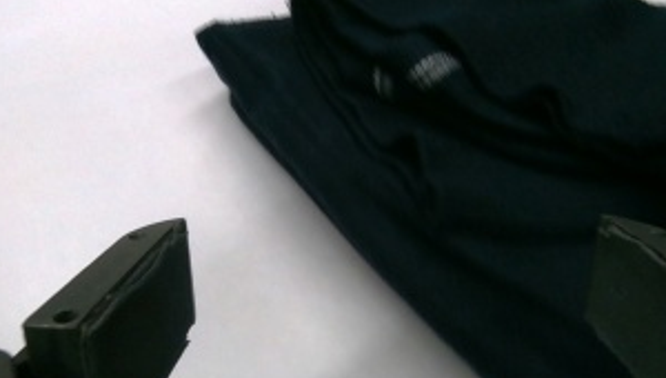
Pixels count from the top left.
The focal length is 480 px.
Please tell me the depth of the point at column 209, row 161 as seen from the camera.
Around 21.0 cm.
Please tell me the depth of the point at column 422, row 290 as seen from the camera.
Around 15.4 cm.
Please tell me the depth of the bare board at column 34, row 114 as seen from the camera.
Around 23.7 cm.
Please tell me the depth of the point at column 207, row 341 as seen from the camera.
Around 15.4 cm.
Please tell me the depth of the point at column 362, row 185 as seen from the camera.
Around 18.2 cm.
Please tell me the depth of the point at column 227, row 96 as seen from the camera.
Around 24.0 cm.
